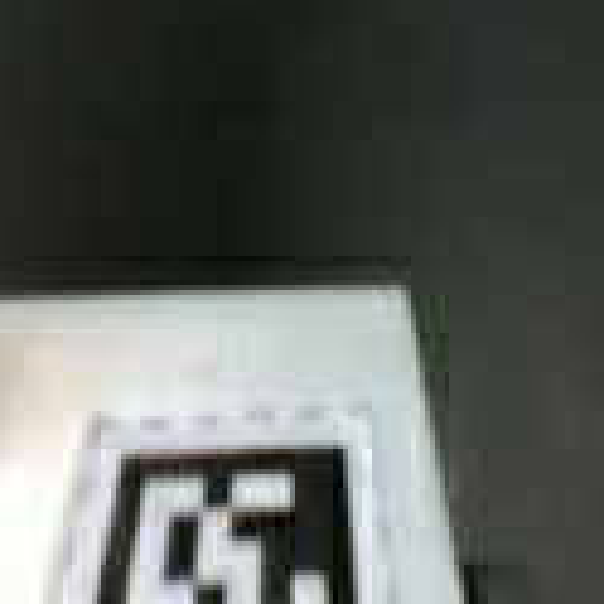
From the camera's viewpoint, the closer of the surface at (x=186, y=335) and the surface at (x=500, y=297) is the surface at (x=186, y=335).
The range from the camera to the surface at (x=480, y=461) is 0.150 m.
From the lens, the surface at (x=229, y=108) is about 0.132 m away.
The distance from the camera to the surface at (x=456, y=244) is 0.139 m.
